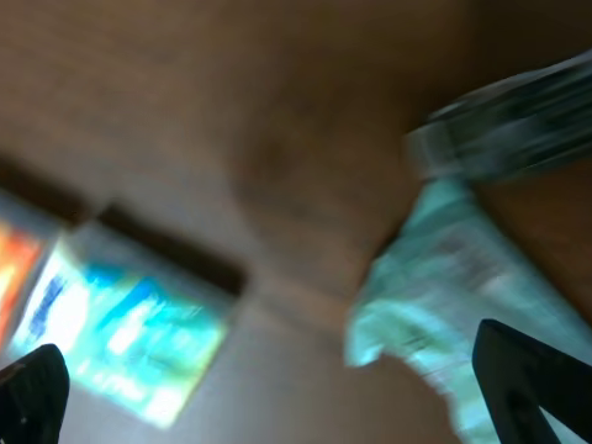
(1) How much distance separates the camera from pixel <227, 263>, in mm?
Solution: About 172 mm from the camera.
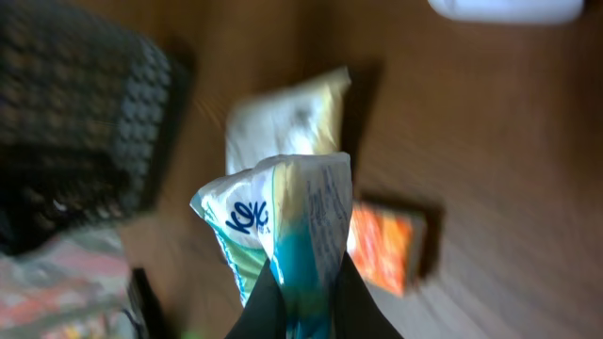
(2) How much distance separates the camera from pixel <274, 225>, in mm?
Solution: About 76 mm from the camera.
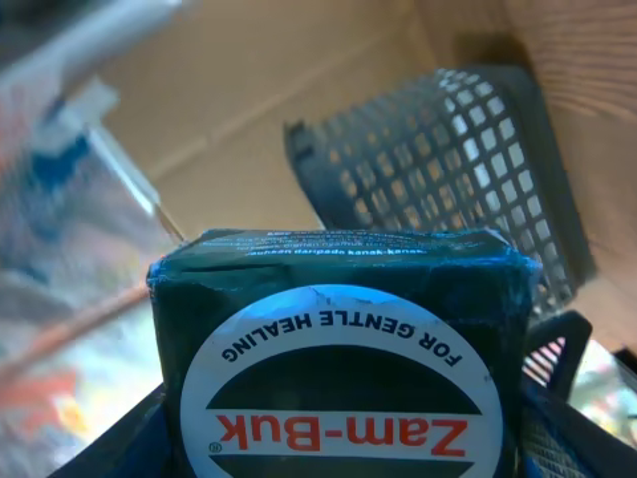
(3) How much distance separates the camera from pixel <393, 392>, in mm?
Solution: About 67 mm from the camera.
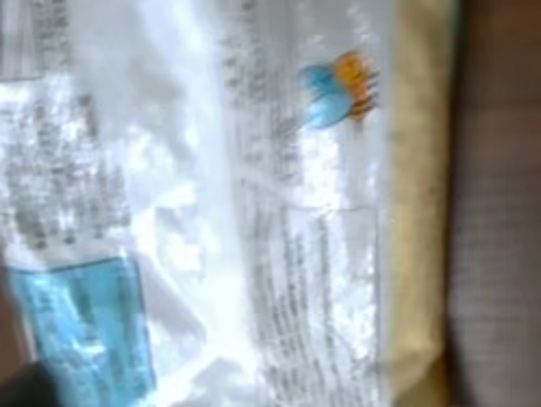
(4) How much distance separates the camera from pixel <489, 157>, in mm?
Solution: About 177 mm from the camera.
